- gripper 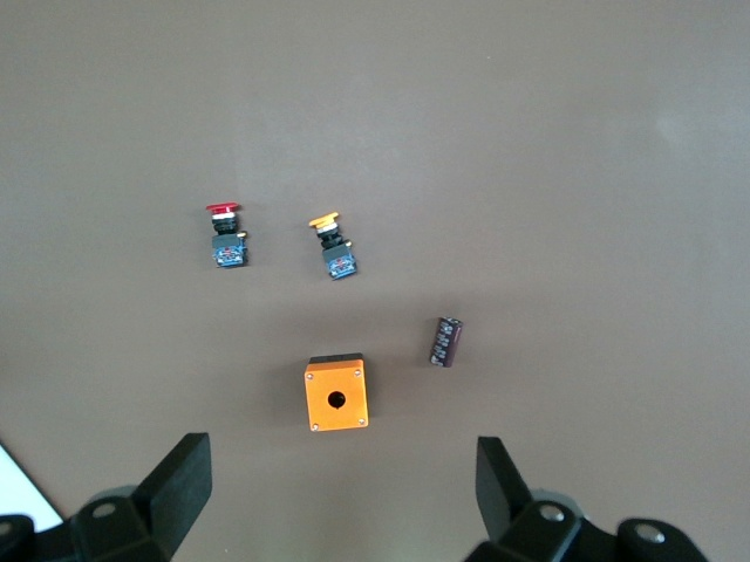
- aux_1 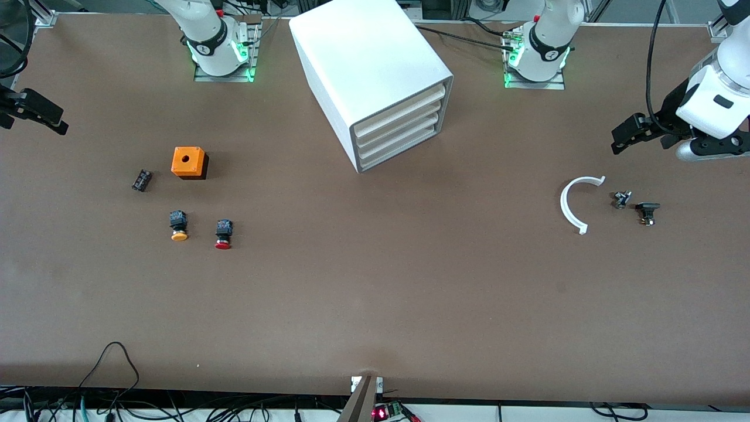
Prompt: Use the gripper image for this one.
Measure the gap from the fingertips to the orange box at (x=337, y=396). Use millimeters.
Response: 416 mm

